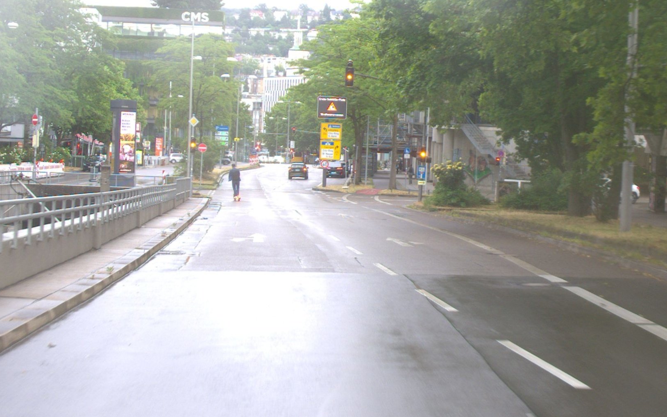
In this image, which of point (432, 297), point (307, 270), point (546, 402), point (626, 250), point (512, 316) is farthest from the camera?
point (626, 250)

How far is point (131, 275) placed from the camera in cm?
2027

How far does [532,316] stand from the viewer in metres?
15.8

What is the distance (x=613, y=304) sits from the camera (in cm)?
1768

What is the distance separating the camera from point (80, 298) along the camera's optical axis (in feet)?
51.5

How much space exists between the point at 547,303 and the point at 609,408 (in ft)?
26.9

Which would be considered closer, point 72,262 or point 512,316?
point 512,316

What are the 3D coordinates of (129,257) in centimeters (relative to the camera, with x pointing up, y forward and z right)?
(-81, 2303, -335)

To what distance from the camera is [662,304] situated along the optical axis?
1759 cm

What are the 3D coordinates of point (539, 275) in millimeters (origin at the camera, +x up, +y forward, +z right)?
(-1078, 22734, 3334)

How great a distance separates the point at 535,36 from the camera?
3761 cm

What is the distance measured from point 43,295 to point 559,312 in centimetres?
594

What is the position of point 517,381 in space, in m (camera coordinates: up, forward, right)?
(-1.32, 10.78, 1.41)

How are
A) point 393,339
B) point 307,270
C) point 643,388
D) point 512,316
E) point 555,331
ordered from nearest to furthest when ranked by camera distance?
1. point 643,388
2. point 393,339
3. point 555,331
4. point 512,316
5. point 307,270

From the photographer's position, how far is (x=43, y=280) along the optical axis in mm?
17683

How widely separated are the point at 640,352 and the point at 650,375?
1.38 meters

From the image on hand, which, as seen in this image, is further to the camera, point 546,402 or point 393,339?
point 393,339

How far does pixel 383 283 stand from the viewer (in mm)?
20214

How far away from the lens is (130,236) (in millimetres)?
29441

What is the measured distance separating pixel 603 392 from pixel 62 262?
1124cm

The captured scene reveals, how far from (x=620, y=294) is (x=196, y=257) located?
9268 millimetres

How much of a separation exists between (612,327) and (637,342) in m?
1.46

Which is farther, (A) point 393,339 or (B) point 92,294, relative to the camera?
(B) point 92,294
